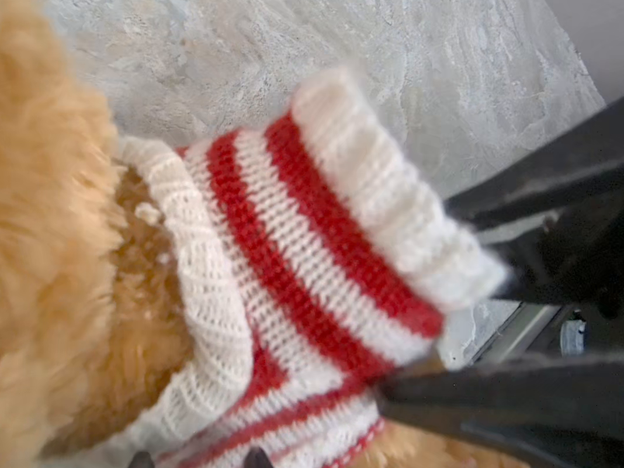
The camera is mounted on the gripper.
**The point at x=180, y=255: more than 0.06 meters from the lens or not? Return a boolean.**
True

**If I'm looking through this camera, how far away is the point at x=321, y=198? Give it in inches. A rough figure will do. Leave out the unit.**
3

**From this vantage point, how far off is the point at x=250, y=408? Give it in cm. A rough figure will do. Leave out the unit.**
9

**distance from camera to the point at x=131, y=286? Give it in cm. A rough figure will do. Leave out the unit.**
8

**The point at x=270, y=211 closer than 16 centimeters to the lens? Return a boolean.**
True

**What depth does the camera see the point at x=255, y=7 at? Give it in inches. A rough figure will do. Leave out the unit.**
11

